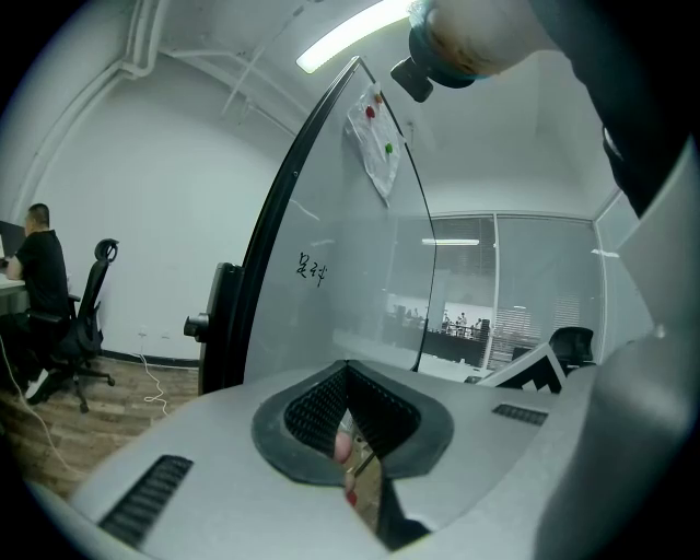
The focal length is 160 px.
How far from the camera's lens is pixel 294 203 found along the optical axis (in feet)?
0.534

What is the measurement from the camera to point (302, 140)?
0.155m

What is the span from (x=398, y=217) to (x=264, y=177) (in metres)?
2.129

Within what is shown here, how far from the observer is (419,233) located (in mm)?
655

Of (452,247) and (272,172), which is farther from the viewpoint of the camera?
(272,172)

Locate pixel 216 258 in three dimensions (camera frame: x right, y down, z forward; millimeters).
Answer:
(-1389, -233, 1454)

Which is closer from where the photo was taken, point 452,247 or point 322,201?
point 322,201

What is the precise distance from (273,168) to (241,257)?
1261 millimetres

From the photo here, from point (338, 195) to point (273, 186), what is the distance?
10.0 cm

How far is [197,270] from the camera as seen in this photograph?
4.308 feet

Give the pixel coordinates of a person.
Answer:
(41, 275)

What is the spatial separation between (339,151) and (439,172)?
2467 millimetres

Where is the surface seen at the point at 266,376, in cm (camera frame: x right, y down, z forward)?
(-8.8, 10.3, 15.1)

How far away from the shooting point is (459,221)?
5.386 feet

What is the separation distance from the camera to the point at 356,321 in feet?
0.961

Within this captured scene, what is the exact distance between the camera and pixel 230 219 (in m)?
1.534

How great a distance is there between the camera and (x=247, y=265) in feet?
0.430

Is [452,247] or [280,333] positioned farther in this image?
[452,247]
